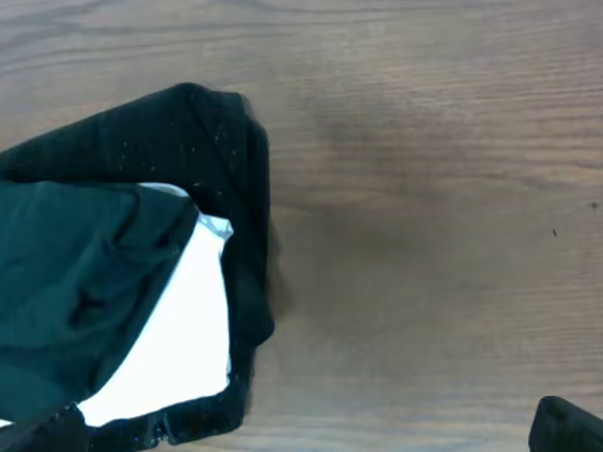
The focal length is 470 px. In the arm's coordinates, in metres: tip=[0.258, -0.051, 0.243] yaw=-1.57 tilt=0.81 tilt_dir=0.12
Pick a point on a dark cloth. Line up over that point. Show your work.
Dark cloth: pixel (15, 300)
Where the gripper would land: (337, 425)
Gap right in the image ~ -0.160 m
Gap up in the image ~ 0.058 m
Image right, in the arm's axes = (cos(yaw), sin(yaw)) = (cos(-1.57), sin(-1.57)) = (0.001, -1.000)
Image up, in the arm's axes = (-sin(yaw), cos(yaw)) = (1.000, 0.001)
Move = gap right * image right + gap up * image up = -0.160 * (0.001, -1.000) + 0.058 * (1.000, 0.001) = (0.058, 0.160) m
New position = tip + move = (0.258, -0.051) + (0.058, 0.160) = (0.316, 0.109) m
Length of the move = sqrt(0.058**2 + 0.160**2) = 0.170 m
Lined up before the move (within 0.02 m)? 0.170 >= 0.02, so no
